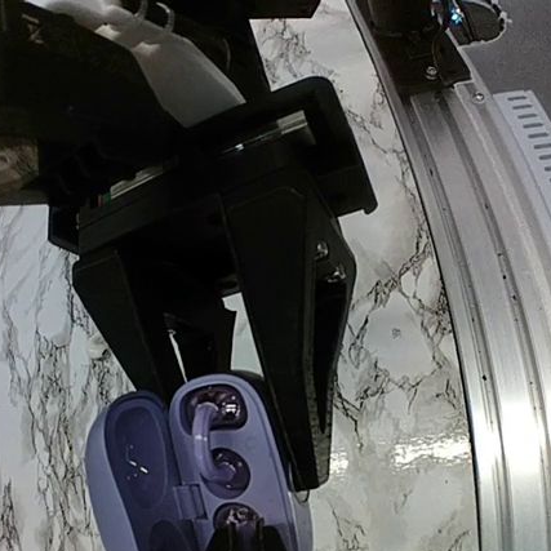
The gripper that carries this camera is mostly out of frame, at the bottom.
Looking down the gripper's axis, how far ahead of the tips is the purple charging case at x=125, y=465? approximately 10 mm
How far is the purple charging case at x=125, y=465 displaced sideways from the gripper fingers? 28 mm to the left
gripper has to go left to reach the metal rail at x=519, y=387? (yes/no) no
Depth reading at the metal rail at x=519, y=387? approximately 221 mm
camera view, up or down, to get the fingers pointed at the purple charging case at x=125, y=465 up
